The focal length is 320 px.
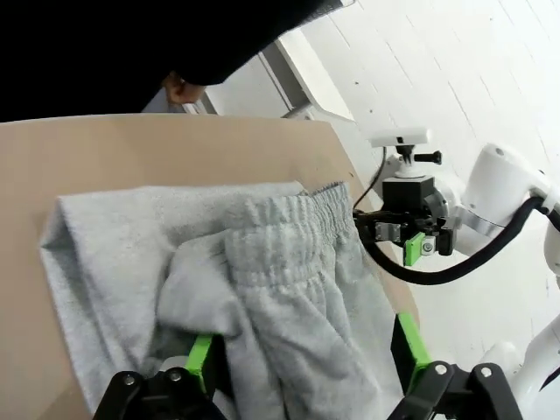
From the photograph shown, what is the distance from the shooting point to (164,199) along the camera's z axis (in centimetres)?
18.0

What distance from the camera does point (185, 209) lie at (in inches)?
7.54

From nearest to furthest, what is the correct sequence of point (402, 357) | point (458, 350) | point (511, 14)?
point (402, 357) < point (511, 14) < point (458, 350)

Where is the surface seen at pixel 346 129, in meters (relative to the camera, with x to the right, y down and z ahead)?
(0.385, -0.479, 1.725)

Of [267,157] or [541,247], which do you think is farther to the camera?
[541,247]

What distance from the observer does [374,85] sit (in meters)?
1.619

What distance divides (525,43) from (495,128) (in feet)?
1.931

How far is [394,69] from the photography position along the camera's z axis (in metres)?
1.564

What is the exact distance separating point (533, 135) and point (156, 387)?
2.104 meters

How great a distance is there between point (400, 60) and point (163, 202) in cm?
177.0

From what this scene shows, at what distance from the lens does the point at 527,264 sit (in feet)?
4.792

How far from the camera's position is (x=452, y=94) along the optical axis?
4.952 feet

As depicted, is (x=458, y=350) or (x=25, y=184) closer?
(x=25, y=184)

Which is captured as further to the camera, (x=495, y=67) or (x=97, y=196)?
(x=495, y=67)

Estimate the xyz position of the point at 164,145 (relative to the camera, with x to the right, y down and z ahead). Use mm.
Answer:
(-80, -48, 210)

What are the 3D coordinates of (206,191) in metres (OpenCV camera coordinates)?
(-0.050, -0.016, 0.216)

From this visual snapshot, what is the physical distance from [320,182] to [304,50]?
78.0cm

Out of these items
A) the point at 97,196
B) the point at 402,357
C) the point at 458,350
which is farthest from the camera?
the point at 458,350

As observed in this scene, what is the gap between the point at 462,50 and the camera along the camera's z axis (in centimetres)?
140.2

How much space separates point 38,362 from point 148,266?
7.3cm

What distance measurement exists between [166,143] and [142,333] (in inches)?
5.37

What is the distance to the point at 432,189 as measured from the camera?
340 mm

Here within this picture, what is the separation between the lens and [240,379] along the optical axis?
0.112 meters
